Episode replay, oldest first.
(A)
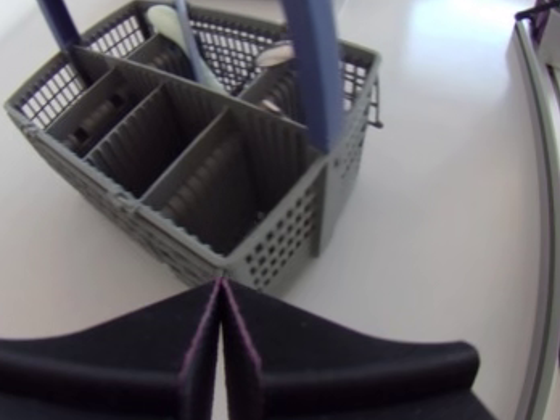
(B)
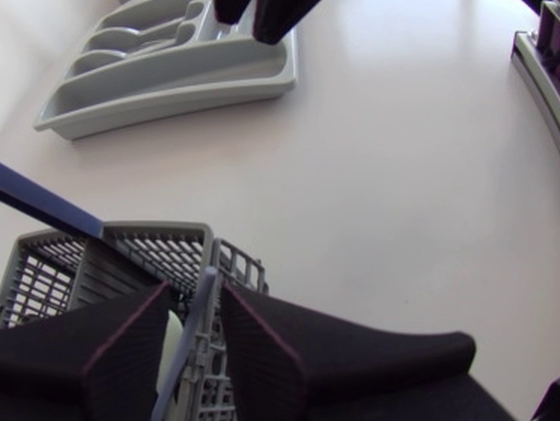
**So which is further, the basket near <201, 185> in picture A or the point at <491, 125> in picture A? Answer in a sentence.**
Comparing how far the basket near <201, 185> in picture A and the point at <491, 125> in picture A are from the camera, the farther is the point at <491, 125> in picture A.

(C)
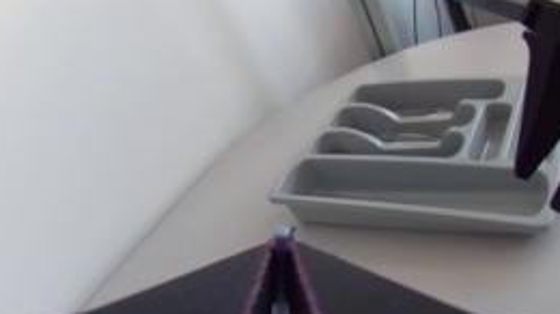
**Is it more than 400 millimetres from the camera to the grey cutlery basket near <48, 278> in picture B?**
no

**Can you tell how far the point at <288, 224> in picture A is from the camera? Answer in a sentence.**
The point at <288, 224> in picture A sits 188 millimetres from the camera.

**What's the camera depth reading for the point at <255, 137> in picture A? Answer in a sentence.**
The depth at the point at <255, 137> in picture A is 222 millimetres.

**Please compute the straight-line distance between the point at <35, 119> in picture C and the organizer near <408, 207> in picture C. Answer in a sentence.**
The point at <35, 119> in picture C and the organizer near <408, 207> in picture C sit about 544 millimetres from each other.

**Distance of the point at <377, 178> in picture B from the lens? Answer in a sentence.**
The point at <377, 178> in picture B has a depth from the camera of 275 millimetres.

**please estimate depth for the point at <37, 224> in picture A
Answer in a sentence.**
The picture puts the point at <37, 224> in picture A at a depth of 287 millimetres.

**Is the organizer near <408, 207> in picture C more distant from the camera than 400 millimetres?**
yes

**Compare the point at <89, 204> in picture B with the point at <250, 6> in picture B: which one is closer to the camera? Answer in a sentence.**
Of the point at <89, 204> in picture B and the point at <250, 6> in picture B, nearest the camera position is the point at <89, 204> in picture B.

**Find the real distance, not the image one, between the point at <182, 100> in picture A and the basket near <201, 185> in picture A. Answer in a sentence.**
As the crow flies, the point at <182, 100> in picture A to the basket near <201, 185> in picture A is 67 millimetres.

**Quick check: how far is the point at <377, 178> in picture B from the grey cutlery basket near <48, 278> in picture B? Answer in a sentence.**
The real-world distance between the point at <377, 178> in picture B and the grey cutlery basket near <48, 278> in picture B is approximately 263 millimetres.

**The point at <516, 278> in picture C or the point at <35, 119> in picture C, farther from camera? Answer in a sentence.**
Of the pair the point at <516, 278> in picture C and the point at <35, 119> in picture C, the one farther out is the point at <35, 119> in picture C.

